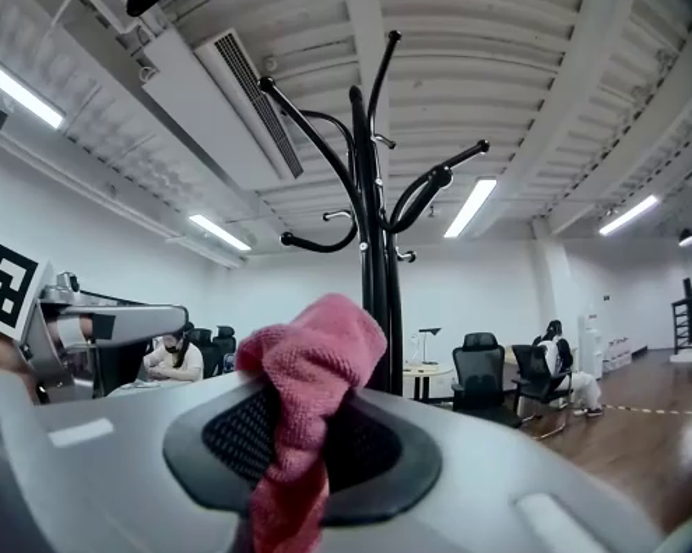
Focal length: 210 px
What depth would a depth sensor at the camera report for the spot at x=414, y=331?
3.26 m

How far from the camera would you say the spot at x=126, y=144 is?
1.25 m

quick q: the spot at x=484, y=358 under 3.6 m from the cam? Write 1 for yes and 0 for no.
1

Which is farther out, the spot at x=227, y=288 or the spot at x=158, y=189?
The spot at x=227, y=288

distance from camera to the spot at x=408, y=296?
3.38 m

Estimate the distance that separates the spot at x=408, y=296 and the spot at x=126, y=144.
4.29 m

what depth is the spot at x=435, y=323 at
3.25 m

